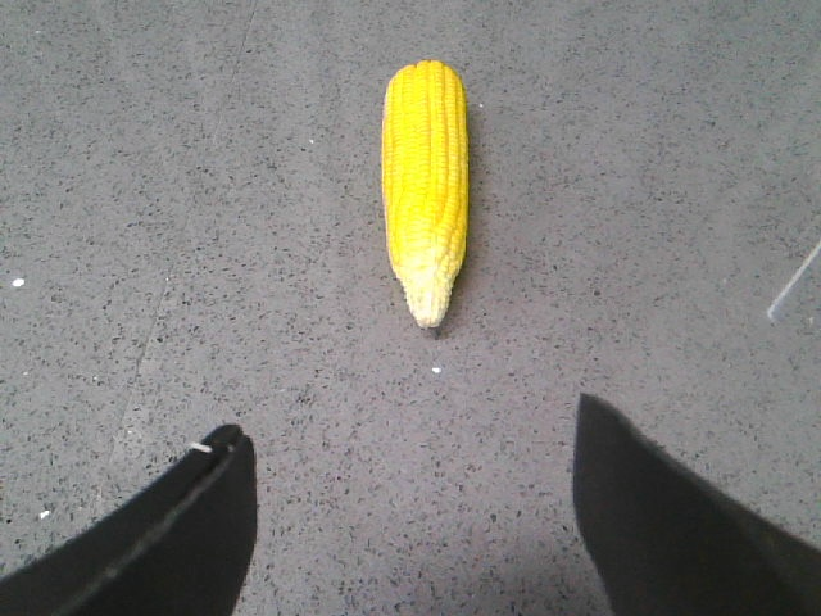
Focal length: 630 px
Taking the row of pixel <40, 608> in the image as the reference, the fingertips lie above it.
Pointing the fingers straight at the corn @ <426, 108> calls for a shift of 0.6 centimeters to the right and 4.2 centimeters up.
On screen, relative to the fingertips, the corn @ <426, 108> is higher.
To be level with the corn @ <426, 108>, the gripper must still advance 28.3 centimeters.
